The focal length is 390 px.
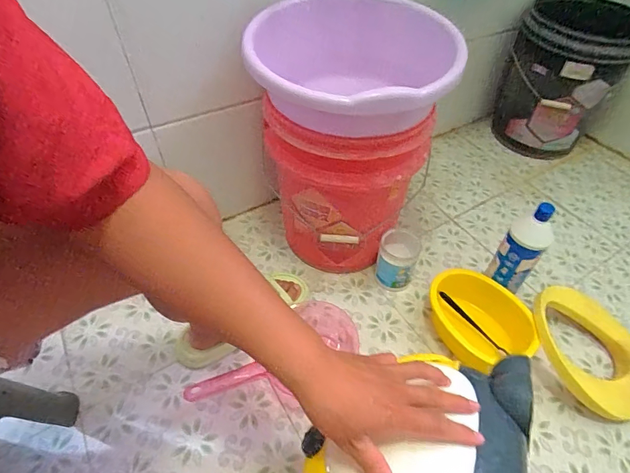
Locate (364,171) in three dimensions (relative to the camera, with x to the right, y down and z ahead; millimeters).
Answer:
(83, -107, 635)

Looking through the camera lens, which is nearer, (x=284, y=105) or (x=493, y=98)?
(x=284, y=105)

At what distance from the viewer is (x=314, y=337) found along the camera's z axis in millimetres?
316

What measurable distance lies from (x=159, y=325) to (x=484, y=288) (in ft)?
2.17

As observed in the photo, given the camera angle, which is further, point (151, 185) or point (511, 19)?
point (511, 19)

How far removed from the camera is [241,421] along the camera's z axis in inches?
26.61

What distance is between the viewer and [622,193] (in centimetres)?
106.1

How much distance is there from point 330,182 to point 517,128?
0.78 metres

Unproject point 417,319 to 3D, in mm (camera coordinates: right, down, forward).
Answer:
(218, 176, 808)

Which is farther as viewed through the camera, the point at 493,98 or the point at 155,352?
the point at 493,98

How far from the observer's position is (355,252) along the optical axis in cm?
80.9

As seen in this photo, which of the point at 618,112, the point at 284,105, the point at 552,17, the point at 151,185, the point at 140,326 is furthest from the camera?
the point at 618,112

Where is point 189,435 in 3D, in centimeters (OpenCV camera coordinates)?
(-21.0, 33.5, 66.3)

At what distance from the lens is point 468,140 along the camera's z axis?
120.4 centimetres

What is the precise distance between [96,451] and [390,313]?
57.5 centimetres

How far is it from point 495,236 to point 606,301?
0.28m

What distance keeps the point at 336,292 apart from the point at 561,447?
0.49 meters

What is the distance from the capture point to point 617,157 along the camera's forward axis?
3.881 feet

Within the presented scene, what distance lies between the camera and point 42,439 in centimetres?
66.8

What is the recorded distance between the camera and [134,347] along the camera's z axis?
0.77m

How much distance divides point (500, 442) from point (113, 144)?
0.40 meters

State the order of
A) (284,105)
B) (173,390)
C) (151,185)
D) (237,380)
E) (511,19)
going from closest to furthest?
(151,185) → (284,105) → (237,380) → (173,390) → (511,19)

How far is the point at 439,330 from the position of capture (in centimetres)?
79.5
